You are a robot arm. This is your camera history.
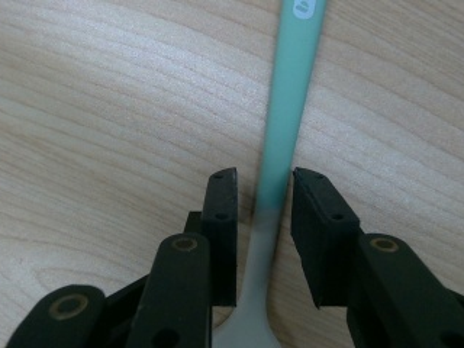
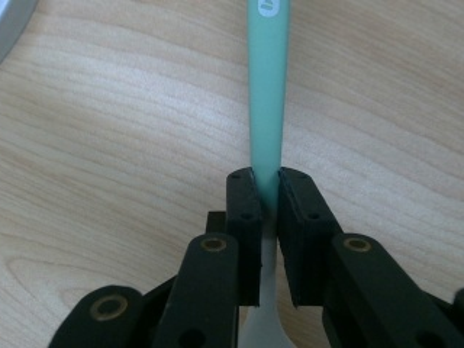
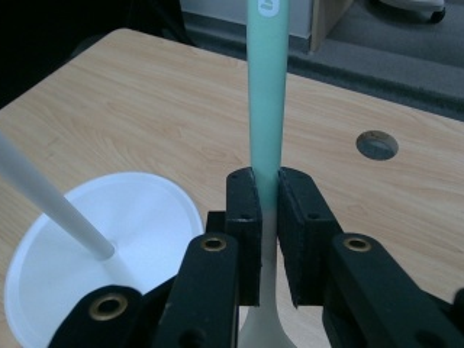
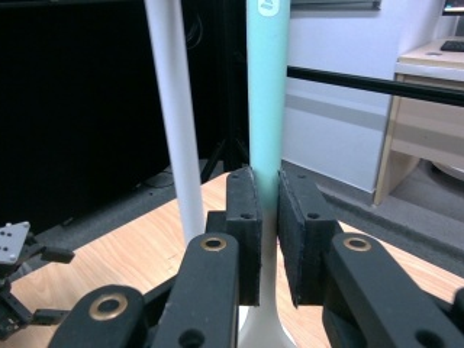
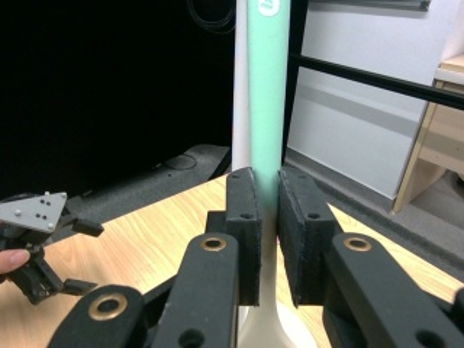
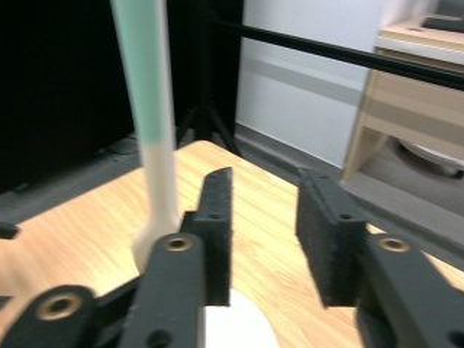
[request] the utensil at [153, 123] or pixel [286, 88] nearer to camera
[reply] the utensil at [153, 123]
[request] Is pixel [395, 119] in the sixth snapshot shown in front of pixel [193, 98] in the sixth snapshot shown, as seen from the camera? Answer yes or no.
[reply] yes
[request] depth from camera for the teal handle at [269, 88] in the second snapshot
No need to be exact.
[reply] 3 in
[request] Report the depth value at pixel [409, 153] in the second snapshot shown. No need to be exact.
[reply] 5 in
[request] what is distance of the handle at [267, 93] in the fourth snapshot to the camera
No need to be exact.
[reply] 3 in
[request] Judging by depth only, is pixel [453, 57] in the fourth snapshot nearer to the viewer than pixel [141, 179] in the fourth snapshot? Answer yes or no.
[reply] yes
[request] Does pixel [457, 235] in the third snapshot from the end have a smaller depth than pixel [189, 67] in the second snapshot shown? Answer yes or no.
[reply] no
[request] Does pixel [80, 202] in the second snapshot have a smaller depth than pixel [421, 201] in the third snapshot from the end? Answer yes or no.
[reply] yes
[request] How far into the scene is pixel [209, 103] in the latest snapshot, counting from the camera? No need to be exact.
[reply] 64 in
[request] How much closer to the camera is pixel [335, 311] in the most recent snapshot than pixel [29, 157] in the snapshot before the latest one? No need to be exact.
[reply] 35 in
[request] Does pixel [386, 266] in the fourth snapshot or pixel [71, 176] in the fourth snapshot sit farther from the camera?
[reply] pixel [71, 176] in the fourth snapshot
